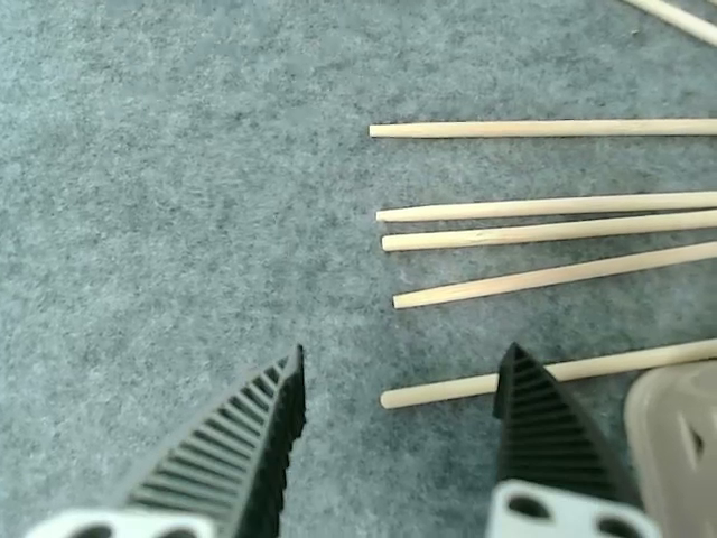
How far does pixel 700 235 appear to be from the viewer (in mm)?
163

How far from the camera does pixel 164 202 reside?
16.7 cm

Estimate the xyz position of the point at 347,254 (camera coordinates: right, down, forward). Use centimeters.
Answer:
(0.0, -0.3, 16.1)

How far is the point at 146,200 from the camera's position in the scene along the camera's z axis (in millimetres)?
167

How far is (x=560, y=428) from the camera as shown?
0.297 feet

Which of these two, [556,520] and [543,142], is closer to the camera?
[556,520]

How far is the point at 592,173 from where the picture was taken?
0.545ft

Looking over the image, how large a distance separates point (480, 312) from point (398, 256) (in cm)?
3.0

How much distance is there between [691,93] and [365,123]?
0.11 metres

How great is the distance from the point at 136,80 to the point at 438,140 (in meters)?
0.11

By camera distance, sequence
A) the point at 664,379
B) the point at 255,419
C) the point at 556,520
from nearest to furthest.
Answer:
the point at 556,520 < the point at 255,419 < the point at 664,379

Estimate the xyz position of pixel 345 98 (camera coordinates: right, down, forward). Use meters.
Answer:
(-0.001, -0.056, 0.174)

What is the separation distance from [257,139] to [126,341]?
0.251 ft

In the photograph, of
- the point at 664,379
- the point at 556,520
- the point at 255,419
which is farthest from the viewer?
the point at 664,379

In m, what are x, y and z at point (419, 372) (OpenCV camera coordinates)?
(0.022, 0.033, 0.153)

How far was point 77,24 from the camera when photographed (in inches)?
7.28

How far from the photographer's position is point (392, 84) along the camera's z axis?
175mm

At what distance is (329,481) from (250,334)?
0.05 meters

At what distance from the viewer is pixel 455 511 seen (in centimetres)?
14.4

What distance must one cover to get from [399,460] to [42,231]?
13.3 cm

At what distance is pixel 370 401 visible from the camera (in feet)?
0.50

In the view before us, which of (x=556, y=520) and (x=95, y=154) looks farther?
(x=95, y=154)

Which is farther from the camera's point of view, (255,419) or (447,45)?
(447,45)
